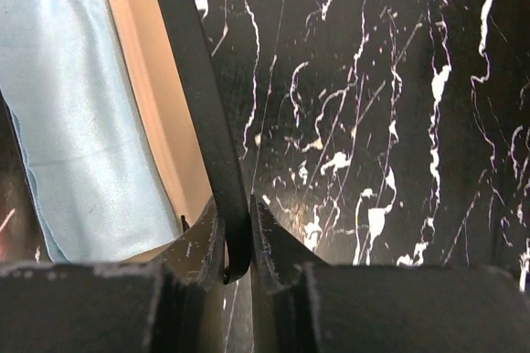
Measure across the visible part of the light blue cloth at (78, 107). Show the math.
True span ≈ 5.7 cm
Edges: (16, 129), (131, 90)
Span in pixels = √((131 − 16)² + (129 − 90)²) = 121 px
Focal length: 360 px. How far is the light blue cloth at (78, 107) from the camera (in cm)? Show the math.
Depth = focal length × true span ÷ span in pixels = 360 × 5.7 ÷ 121 = 17.0 cm
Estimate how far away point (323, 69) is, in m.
0.224
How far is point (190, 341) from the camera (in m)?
0.057
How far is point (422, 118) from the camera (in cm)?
24.7
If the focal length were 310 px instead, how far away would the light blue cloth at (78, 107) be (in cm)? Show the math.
Depth = focal length × true span ÷ span in pixels = 310 × 5.7 ÷ 121 = 14.6 cm
